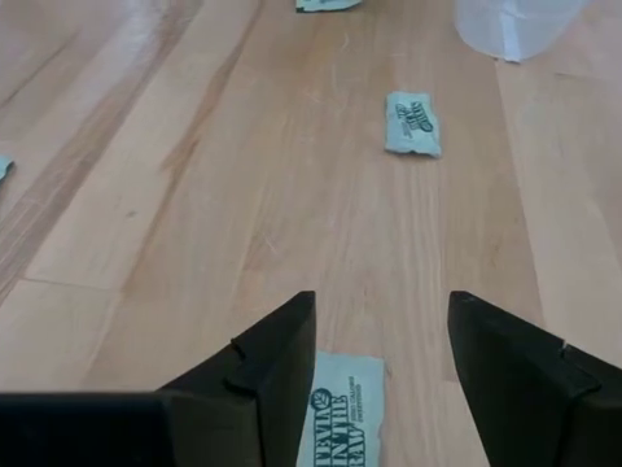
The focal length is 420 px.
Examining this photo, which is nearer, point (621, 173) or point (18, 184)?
point (18, 184)

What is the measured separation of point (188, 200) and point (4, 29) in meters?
0.215

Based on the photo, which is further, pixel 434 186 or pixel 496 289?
pixel 434 186

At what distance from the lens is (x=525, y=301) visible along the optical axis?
0.195 m

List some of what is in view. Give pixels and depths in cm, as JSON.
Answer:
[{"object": "sachet", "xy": [345, 422], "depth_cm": 16.3}]

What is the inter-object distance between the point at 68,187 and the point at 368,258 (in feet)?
0.525

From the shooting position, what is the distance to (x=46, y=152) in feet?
0.791

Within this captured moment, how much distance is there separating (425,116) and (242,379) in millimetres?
240

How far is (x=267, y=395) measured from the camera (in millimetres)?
64

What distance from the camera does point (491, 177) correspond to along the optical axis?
24.3cm

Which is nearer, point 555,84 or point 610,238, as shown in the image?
point 610,238

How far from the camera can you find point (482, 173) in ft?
0.803

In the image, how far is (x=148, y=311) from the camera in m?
0.188

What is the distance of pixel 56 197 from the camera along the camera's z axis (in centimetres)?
22.3

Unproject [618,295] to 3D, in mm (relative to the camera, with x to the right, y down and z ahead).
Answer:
(153, 31, 199)

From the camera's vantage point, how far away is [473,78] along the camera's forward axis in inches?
11.92

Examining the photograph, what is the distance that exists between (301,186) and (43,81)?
184 mm

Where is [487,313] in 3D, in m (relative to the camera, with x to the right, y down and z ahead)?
(0.038, 0.017, 0.089)
